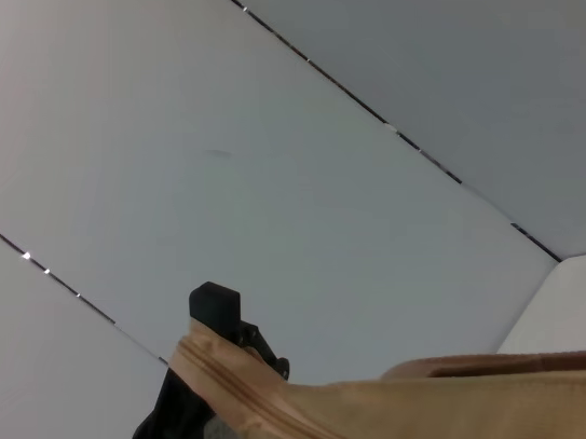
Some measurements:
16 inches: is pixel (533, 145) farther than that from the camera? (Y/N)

Y

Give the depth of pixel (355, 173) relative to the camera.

I'd say 31.7 inches.

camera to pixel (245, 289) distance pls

Roughly 30.4 inches.

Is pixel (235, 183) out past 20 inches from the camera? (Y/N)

Y

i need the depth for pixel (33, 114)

Roughly 29.9 inches.

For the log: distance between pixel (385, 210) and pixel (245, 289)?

It's about 7.8 inches.

